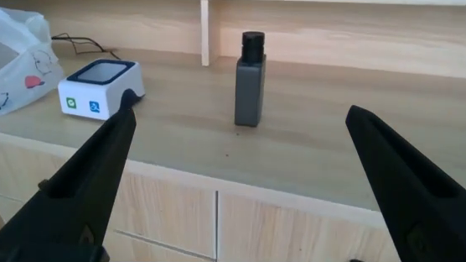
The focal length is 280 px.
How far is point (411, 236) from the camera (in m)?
0.08
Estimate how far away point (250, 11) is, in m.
0.64
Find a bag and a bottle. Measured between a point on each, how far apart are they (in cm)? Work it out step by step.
Bag: at (8, 69), depth ≈ 47.5 cm
Bottle: at (249, 85), depth ≈ 37.4 cm
Offset in the image plane ≈ 41.2 cm
Depth offset = 47.5 - 37.4 = 10.1 cm
Distance = √(offset in the image plane² + depth offset²) = √(41.2² + 10.1²) = 42.4 cm
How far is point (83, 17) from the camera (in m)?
0.81
